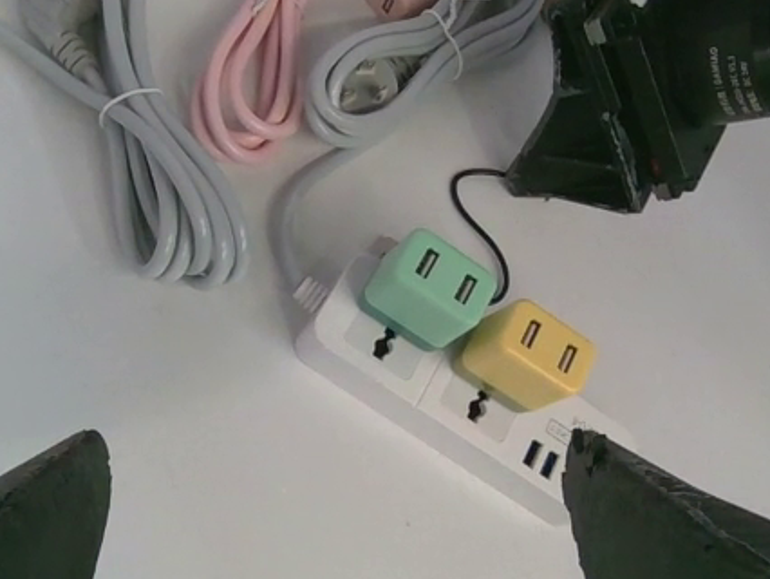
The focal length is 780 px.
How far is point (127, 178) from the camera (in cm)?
33.1
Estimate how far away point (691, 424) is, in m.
0.404
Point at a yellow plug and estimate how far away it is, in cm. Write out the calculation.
Location: (528, 355)
Endpoints: (481, 325), (579, 391)
Apparent size = √((579 - 481)² + (391 - 325)²) = 118 px
Physical size ≈ 4.5 cm
Distance from the camera = focal length · physical size / apparent size = 780 · 4.5 / 118 = 29.7 cm
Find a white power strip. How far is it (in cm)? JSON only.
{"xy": [394, 377], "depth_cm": 32.9}
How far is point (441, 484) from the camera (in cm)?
35.5
